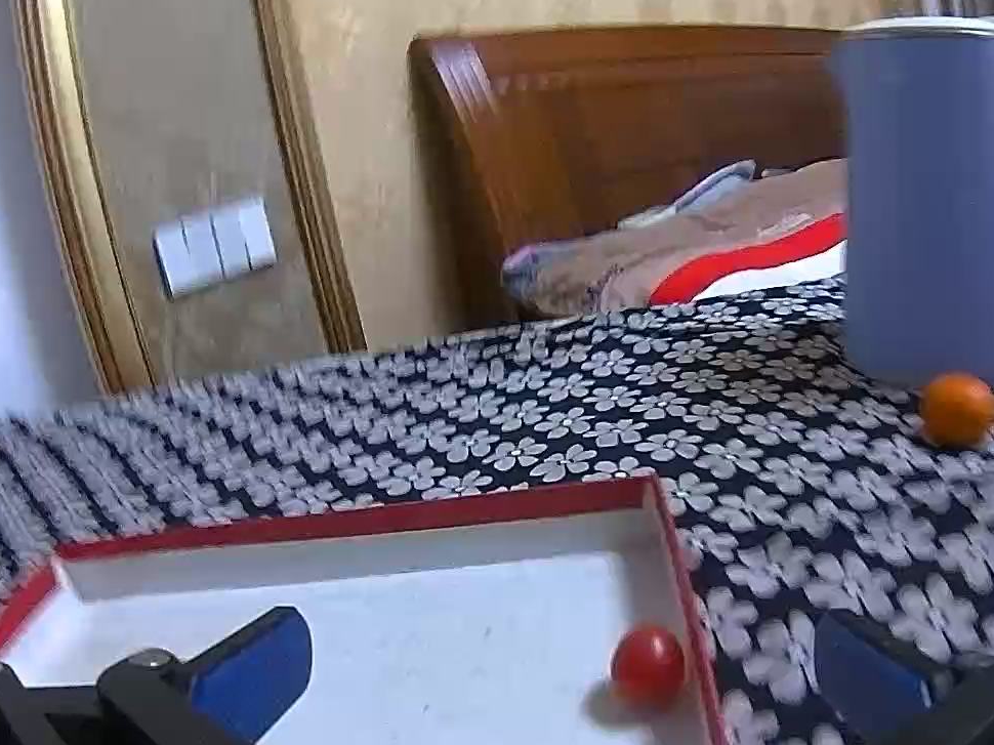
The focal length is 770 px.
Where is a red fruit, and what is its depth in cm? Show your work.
Pixel: (650, 668)
Edges: (611, 666), (685, 666)
Size in the image = 685 - 611 = 74 px
Physical size ≈ 2.5 cm
Distance from the camera = focal length * physical size / size in the image = 770 * 2.5 / 74 = 26.0 cm
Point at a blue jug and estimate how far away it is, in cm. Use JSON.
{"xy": [957, 276], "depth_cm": 41.7}
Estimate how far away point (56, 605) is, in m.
0.333
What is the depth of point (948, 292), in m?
0.423
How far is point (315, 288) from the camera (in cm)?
114.6
